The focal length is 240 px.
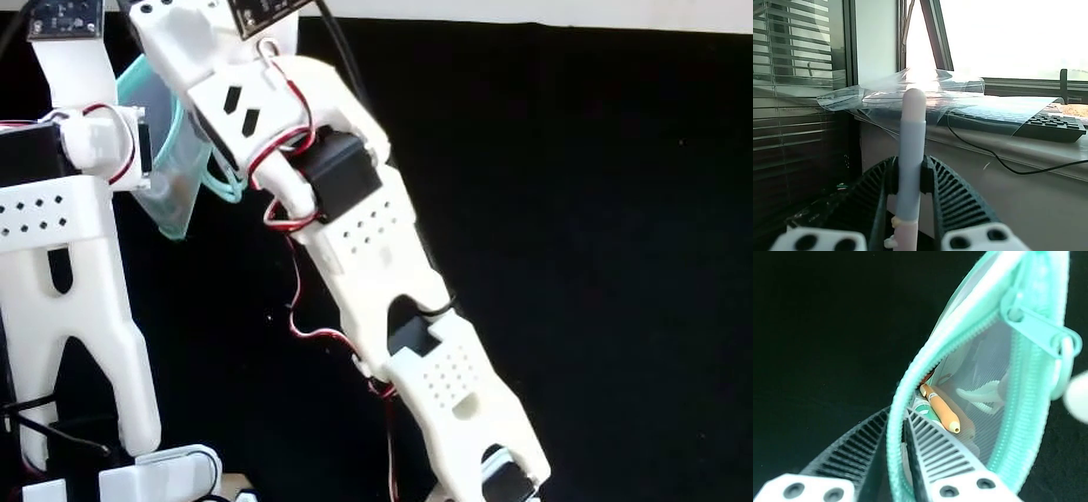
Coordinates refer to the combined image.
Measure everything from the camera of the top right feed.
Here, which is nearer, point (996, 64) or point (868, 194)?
point (868, 194)

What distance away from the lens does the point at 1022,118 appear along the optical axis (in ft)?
1.332

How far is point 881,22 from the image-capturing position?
2.051 feet

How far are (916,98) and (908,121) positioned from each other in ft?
0.044

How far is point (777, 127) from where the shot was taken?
1.739 feet

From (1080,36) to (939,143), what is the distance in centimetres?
48.5

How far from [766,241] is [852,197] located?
0.595 m

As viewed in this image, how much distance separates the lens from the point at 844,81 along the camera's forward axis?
0.607 meters

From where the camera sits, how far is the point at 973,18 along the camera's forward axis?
0.787m

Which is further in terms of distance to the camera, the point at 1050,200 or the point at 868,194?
the point at 1050,200

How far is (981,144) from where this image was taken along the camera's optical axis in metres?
0.398

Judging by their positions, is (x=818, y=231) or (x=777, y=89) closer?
(x=818, y=231)

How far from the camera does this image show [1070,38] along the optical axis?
0.630 metres

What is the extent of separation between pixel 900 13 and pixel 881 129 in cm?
34.4

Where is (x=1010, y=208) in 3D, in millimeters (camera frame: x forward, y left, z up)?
(397, -152, -145)

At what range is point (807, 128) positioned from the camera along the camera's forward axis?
57.5 centimetres

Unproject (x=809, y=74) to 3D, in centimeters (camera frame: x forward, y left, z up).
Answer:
(55.2, 25.5, 11.2)
